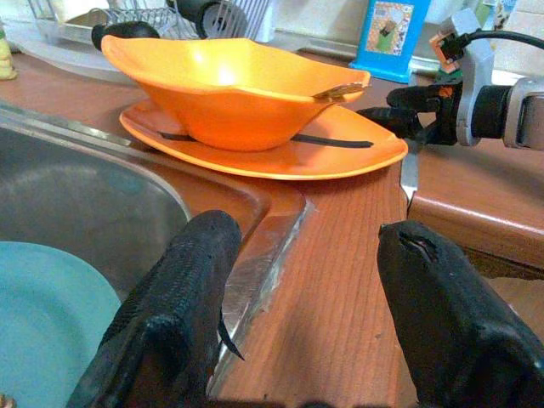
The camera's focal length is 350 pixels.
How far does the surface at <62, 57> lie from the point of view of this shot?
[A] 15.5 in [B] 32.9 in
A
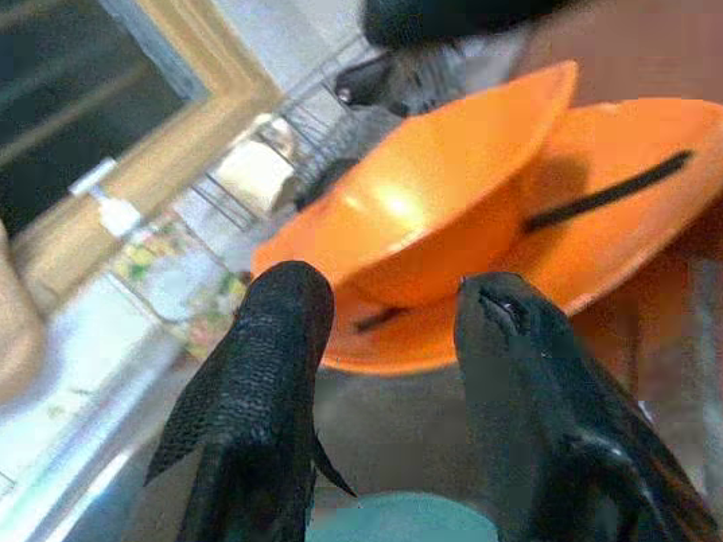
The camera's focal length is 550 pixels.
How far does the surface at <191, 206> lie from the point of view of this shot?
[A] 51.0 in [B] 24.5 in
B
